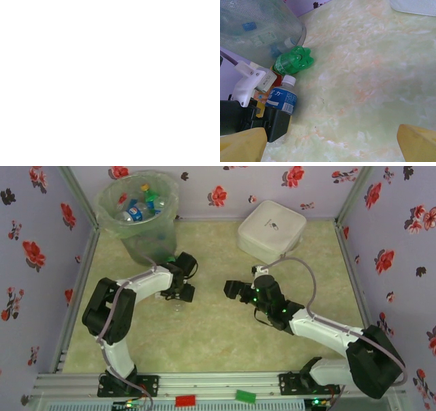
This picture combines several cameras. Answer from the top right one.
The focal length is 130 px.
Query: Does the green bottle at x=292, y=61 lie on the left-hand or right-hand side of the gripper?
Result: left
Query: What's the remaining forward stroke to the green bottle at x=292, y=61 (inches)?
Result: 9.7 inches
